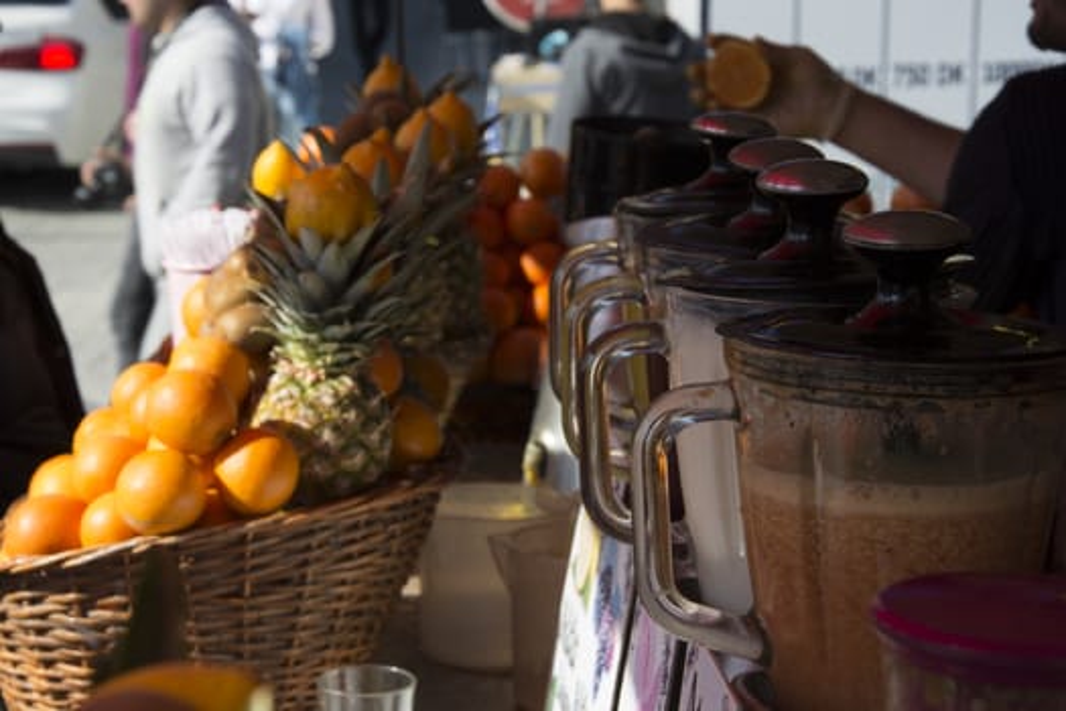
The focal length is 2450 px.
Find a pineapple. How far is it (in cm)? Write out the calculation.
Pixel: (350, 328)
Edges: (297, 494), (423, 141)
Apparent span = √((423 - 297)² + (494 - 141)²) = 375 px
True span ≈ 31.6 cm
Distance = focal length × true span / apparent span = 2450 × 31.6 / 375 = 206.5 cm
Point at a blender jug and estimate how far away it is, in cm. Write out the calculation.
Pixel: (705, 358)
Edges: (628, 537), (819, 159)
Apparent span = √((819 - 628)² + (537 - 159)²) = 424 px
True span ≈ 24.0 cm
Distance = focal length × true span / apparent span = 2450 × 24.0 / 424 = 138.7 cm
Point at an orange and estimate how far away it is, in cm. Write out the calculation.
Pixel: (161, 492)
Edges: (116, 504), (204, 478)
Apparent span = √((204 - 116)² + (504 - 478)²) = 92 px
True span ≈ 7.2 cm
Distance = focal length × true span / apparent span = 2450 × 7.2 / 92 = 191.7 cm
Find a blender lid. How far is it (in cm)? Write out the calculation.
Pixel: (798, 244)
Edges: (738, 299), (865, 177)
Apparent span = √((865 - 738)² + (299 - 177)²) = 176 px
True span ≈ 9.9 cm
Distance = focal length × true span / apparent span = 2450 × 9.9 / 176 = 137.8 cm
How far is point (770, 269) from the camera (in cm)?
137.8
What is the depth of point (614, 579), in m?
1.595
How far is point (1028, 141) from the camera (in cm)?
226.2
